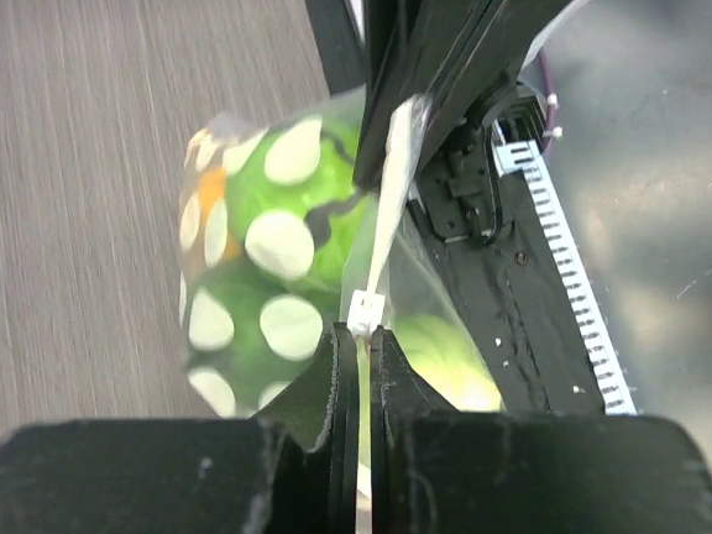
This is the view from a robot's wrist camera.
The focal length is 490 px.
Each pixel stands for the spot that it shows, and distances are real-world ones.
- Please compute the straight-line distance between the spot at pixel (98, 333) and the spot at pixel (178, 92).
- 21.8cm.
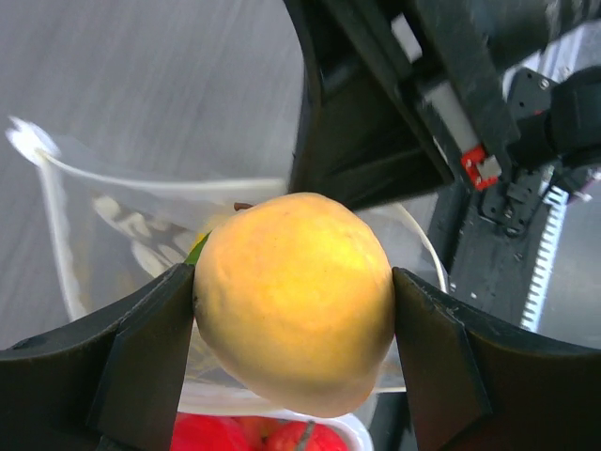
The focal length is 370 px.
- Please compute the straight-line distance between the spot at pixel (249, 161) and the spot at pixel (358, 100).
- 27.4cm.
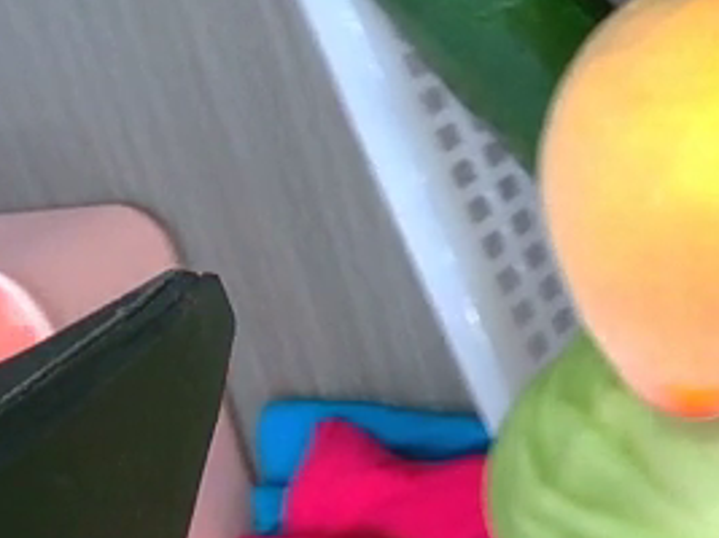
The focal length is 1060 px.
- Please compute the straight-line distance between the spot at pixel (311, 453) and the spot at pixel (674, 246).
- 29.1cm.
